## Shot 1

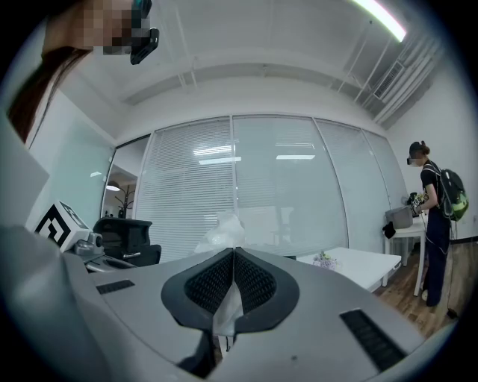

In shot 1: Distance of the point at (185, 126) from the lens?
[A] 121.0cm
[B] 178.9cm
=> [A] 121.0cm
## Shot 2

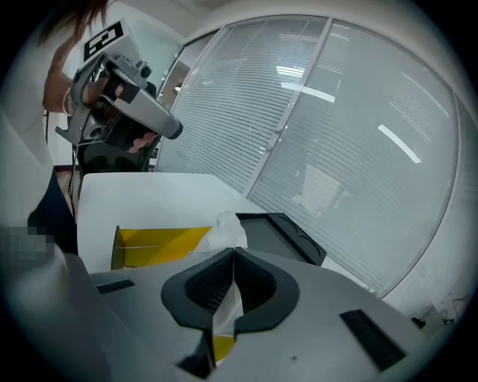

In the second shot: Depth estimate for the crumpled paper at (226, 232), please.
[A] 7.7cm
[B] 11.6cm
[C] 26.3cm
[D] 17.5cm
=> [B] 11.6cm
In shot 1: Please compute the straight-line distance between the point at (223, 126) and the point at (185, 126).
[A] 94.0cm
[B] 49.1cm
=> [B] 49.1cm
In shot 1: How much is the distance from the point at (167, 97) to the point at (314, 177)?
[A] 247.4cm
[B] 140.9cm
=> [A] 247.4cm
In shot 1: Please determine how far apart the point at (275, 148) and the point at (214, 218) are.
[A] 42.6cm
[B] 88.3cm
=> [B] 88.3cm
